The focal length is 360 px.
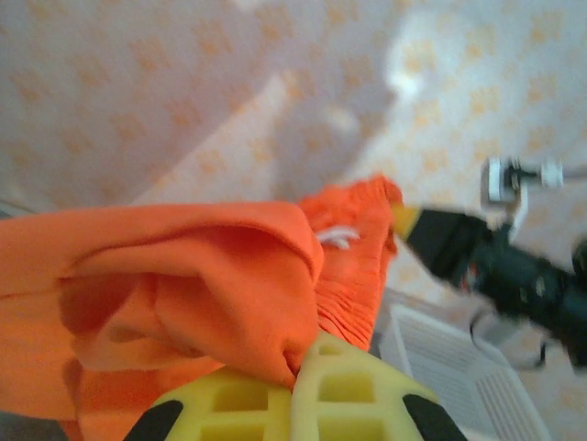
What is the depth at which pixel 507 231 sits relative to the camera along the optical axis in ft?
0.943

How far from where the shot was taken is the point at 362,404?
61 millimetres

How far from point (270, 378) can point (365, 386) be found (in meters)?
0.018

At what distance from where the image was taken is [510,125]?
621 millimetres

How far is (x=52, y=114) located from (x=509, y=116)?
0.752 m

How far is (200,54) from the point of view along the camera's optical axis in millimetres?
527

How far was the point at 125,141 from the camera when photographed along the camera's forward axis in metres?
0.597

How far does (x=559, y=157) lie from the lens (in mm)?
664

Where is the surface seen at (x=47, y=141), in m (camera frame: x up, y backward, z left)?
(0.132, -0.588, 0.398)

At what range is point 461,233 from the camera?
0.313 metres

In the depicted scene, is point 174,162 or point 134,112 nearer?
point 134,112

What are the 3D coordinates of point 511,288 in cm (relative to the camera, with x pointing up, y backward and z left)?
(-5.5, -29.6, -18.4)

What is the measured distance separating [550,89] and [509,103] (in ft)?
0.216

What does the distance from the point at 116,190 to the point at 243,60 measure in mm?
328

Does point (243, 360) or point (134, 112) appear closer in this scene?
point (243, 360)

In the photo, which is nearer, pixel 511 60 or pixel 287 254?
pixel 287 254

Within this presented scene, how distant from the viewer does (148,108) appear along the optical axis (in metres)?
0.568
